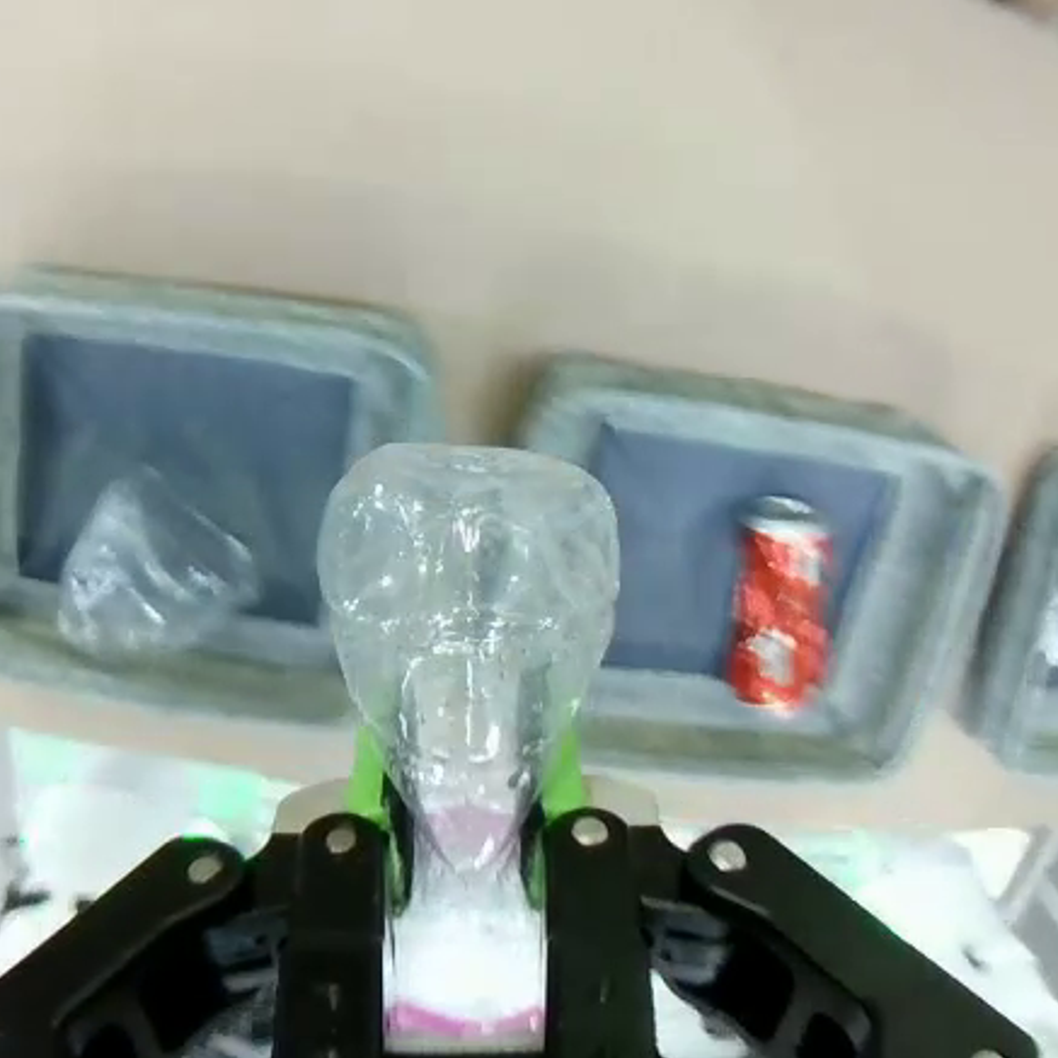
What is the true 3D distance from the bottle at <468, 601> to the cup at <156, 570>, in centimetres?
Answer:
39.9cm
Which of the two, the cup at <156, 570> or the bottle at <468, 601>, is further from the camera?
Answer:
The cup, I'd say.
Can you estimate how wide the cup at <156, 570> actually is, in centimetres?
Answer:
Looks like 9.5cm.
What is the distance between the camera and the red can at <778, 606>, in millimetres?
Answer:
About 486mm from the camera.
